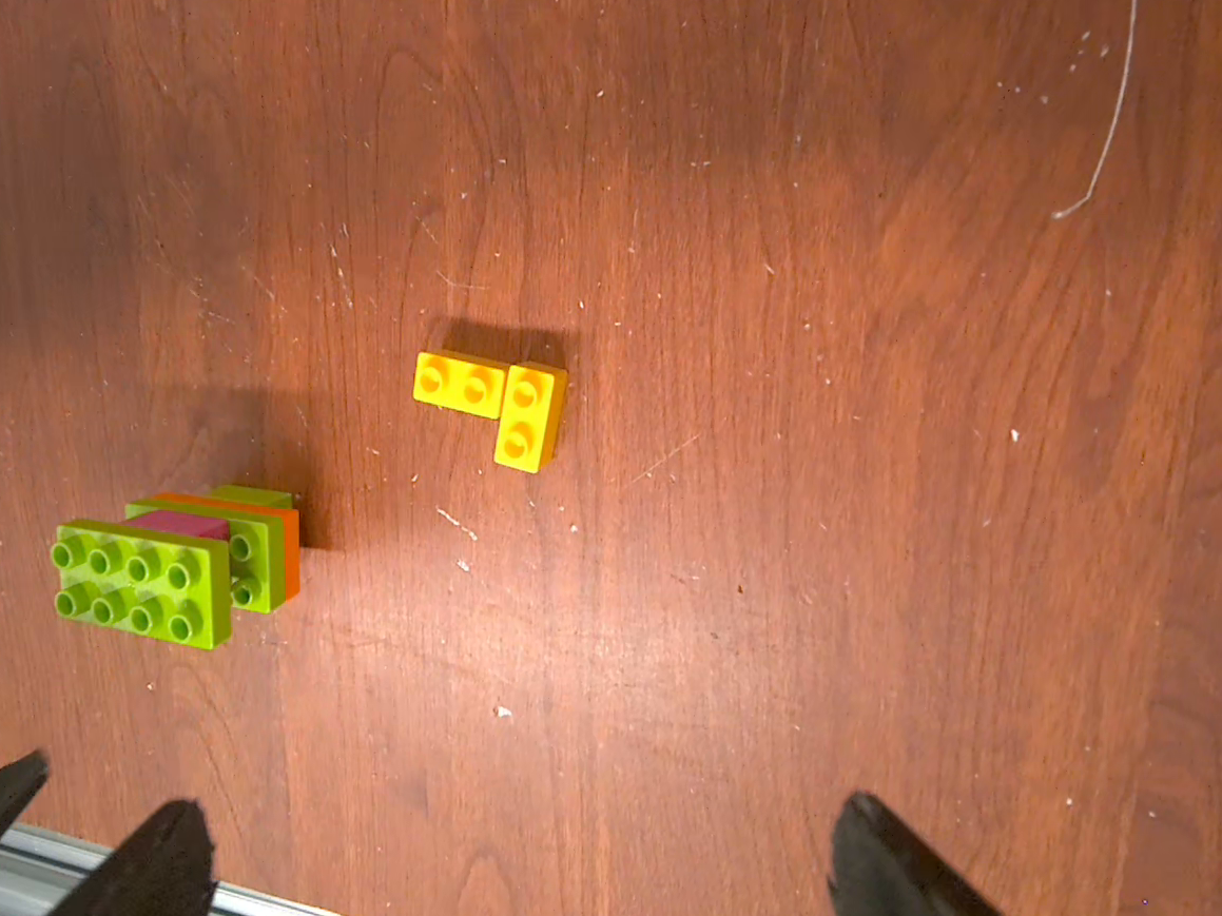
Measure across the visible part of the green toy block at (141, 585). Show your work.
Real size ≈ 3.7 cm
Endpoints: (133, 633), (151, 531)
Size in pixels = √((151 - 133)² + (633 - 531)²) = 104 px
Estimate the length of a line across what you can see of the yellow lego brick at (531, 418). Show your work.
Real size ≈ 3.2 cm
Endpoints: (523, 470), (539, 367)
Size in pixels = √((539 - 523)² + (470 - 367)²) = 104 px
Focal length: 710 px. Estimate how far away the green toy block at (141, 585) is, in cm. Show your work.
Distance = focal length · real size / size in pixels = 710 · 3.7 / 104 = 25.3 cm
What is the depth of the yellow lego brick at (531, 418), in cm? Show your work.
Distance = focal length · real size / size in pixels = 710 · 3.2 / 104 = 21.8 cm
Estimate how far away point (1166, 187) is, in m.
0.190
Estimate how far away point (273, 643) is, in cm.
30.3
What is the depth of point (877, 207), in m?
0.211
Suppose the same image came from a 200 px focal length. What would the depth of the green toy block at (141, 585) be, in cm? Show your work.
Distance = focal length · real size / size in pixels = 200 · 3.7 / 104 = 7.1 cm
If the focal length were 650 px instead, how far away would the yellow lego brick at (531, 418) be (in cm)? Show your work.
Distance = focal length · real size / size in pixels = 650 · 3.2 / 104 = 20.0 cm
